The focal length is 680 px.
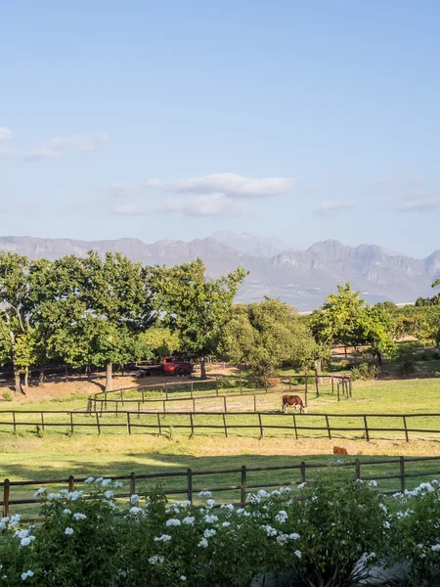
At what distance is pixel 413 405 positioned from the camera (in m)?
37.0

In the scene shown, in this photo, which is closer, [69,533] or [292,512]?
[69,533]

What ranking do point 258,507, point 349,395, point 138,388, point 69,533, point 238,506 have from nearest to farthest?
point 69,533
point 258,507
point 238,506
point 349,395
point 138,388

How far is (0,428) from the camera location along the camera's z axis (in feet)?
113

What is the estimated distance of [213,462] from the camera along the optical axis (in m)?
23.1

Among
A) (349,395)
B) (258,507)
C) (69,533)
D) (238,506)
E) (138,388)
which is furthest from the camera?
(138,388)

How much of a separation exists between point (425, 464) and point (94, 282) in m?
43.7

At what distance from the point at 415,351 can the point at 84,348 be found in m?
32.5

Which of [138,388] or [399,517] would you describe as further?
[138,388]

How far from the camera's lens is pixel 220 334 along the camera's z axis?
54719mm

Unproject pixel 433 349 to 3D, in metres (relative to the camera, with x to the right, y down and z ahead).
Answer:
(21.41, 5.63, 68.62)

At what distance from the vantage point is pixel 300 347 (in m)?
50.2

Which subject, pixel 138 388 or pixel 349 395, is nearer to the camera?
pixel 349 395

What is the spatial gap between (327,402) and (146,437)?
14455mm

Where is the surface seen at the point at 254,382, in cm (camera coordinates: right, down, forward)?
(256, 653, 5056)

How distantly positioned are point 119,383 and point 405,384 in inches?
1037

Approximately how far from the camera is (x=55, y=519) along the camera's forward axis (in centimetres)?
751

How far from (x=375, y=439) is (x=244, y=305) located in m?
32.5

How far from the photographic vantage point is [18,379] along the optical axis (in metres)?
59.2

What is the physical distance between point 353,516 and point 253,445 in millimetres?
18045

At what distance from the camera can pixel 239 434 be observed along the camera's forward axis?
96.3 feet

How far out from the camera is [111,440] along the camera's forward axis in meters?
28.5

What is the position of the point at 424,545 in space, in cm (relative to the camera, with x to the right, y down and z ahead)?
(267, 328, 891)
